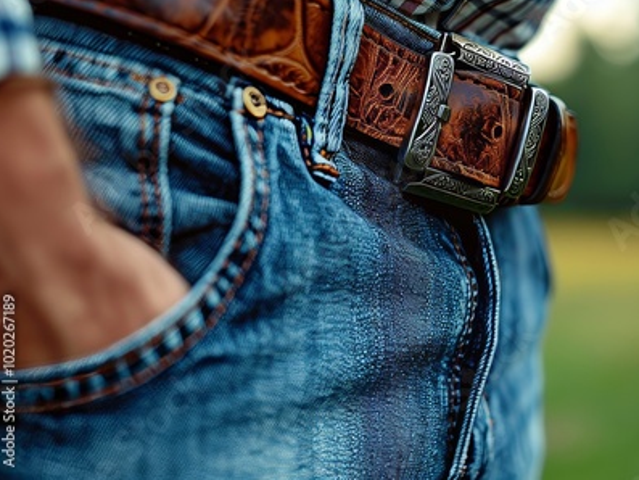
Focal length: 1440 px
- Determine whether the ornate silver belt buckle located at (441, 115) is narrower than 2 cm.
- no
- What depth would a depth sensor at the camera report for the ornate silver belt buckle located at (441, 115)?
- 43.6 cm
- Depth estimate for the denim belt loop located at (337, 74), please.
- 41.0 cm
